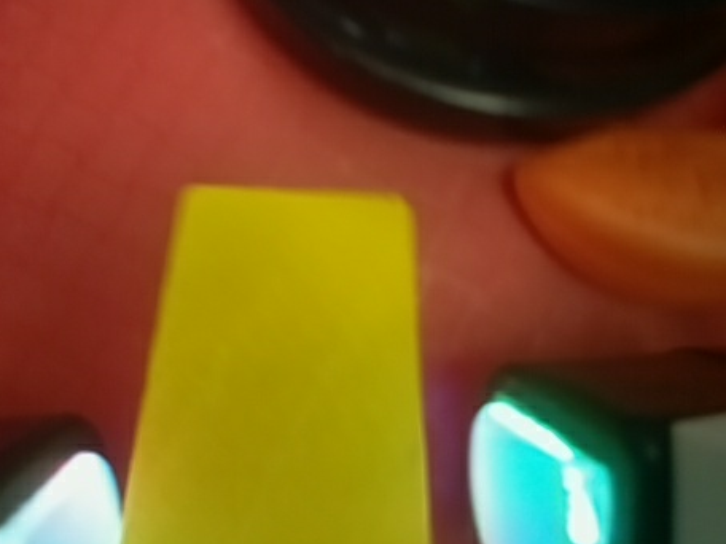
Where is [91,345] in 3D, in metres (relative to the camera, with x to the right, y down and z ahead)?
(-0.036, 0.010, 0.065)

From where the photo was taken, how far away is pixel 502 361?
71mm

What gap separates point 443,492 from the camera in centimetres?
6.9

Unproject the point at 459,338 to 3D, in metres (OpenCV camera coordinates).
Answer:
(0.013, 0.009, 0.071)

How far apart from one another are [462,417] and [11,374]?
2.35 inches

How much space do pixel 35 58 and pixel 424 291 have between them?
0.064 meters

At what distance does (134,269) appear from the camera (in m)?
0.067

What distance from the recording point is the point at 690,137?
0.070m

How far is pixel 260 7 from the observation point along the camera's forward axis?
0.072 m

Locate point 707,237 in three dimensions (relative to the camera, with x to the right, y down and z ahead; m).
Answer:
(0.042, -0.004, 0.066)

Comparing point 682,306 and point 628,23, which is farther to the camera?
point 682,306

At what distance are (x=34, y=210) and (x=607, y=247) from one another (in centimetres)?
7.5

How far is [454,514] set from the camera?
6.9 centimetres

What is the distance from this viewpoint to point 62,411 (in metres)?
0.064

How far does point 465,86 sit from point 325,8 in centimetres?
1.9

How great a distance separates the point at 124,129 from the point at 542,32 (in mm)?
53

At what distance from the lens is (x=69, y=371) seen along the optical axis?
0.065 metres

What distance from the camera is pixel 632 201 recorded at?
0.219 ft
